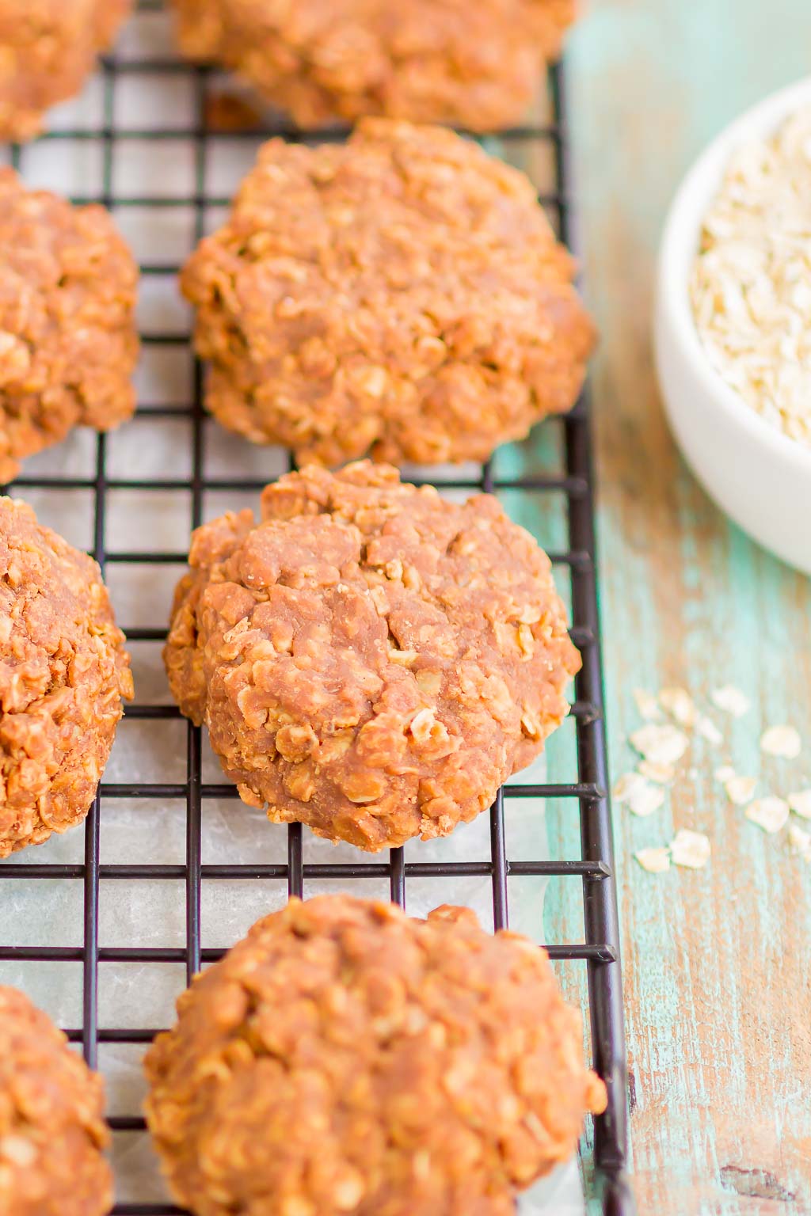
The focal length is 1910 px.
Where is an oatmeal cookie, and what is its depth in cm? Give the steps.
Pixel: (368, 655)
Opposite edges: (175, 603), (565, 702)
Span in pixels = sqrt((565 - 175)**2 + (702 - 603)**2) = 402 px
Physical span ~ 6.5 cm
Depth = focal length * physical span / span in pixels = 1910 * 6.5 / 402 = 30.9 cm
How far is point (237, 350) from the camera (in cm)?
34.4
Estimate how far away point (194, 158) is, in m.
0.399
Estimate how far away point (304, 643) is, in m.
0.306
